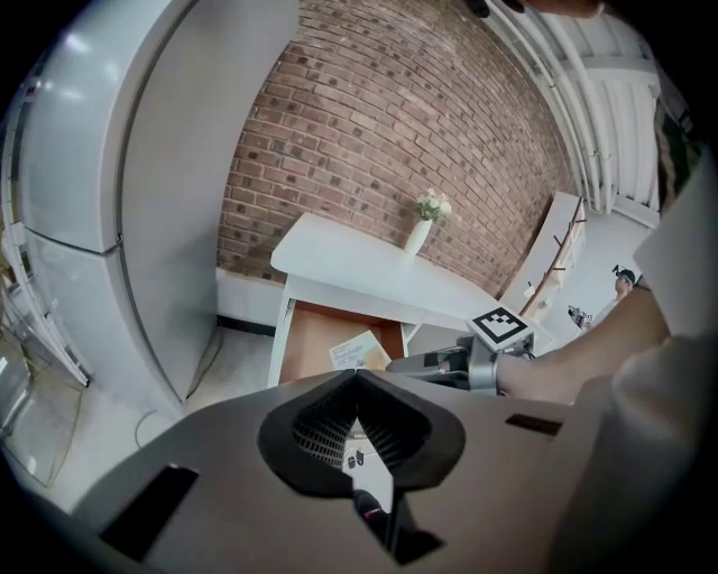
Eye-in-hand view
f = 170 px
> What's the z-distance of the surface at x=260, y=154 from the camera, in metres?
0.528 metres
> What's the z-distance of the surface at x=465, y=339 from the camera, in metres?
0.185 metres
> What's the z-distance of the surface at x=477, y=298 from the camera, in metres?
0.698 metres
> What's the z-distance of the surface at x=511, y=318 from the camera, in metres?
0.164 metres
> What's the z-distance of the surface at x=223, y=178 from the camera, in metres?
0.465 metres
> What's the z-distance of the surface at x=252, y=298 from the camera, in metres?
0.800 metres
